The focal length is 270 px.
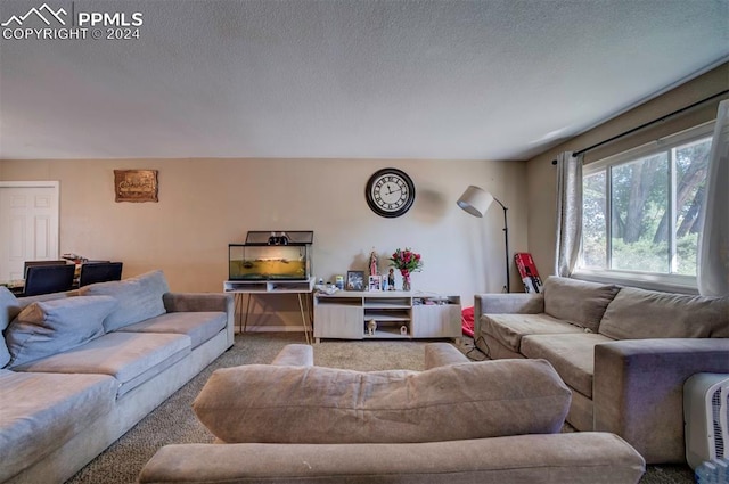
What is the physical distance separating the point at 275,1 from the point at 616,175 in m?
3.09

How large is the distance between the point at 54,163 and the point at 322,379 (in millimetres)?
5069

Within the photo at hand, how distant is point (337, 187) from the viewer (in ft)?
12.0

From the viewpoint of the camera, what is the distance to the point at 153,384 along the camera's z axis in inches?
72.2

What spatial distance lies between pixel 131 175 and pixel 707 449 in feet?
18.1

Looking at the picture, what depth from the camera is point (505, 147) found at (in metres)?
3.24

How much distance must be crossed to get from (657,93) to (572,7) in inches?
56.1

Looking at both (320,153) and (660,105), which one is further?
(320,153)

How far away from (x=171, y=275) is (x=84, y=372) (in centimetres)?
232

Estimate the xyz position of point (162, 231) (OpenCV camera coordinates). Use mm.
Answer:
(-2673, -136, 3615)

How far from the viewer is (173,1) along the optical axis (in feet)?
4.34

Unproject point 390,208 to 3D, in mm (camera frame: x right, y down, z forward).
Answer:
(341, -440, 3641)

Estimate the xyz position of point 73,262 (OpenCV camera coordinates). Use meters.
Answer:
(-3.64, 0.26, 3.42)

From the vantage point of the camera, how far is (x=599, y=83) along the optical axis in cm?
197

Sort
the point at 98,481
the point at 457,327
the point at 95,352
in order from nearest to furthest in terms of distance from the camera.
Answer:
the point at 98,481, the point at 95,352, the point at 457,327

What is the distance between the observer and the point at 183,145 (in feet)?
10.3

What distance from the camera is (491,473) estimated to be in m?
0.54

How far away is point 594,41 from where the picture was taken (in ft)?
5.15

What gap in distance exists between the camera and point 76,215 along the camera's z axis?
3580 millimetres

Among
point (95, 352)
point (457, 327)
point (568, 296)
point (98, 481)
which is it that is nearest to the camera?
point (98, 481)

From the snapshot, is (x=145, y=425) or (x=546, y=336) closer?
(x=145, y=425)

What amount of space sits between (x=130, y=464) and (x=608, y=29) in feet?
11.3
